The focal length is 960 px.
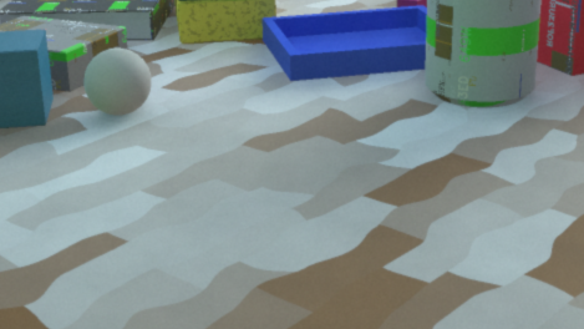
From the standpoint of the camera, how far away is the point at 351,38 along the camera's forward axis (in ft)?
2.308

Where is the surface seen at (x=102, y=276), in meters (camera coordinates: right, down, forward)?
(-0.078, 0.046, 0.395)

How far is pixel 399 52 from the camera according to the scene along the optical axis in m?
0.631

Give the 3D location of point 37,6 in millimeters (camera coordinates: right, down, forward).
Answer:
(-197, -122, 732)

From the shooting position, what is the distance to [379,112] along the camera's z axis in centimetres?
56.5

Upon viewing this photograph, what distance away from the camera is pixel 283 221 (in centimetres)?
43.8

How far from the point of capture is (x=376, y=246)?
41.5cm

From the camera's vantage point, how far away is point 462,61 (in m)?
0.556

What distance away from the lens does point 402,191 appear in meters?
0.465

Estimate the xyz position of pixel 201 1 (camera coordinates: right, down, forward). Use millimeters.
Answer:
(-67, -119, 697)

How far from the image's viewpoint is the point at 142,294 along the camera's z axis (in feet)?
1.249

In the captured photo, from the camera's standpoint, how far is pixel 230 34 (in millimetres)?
709
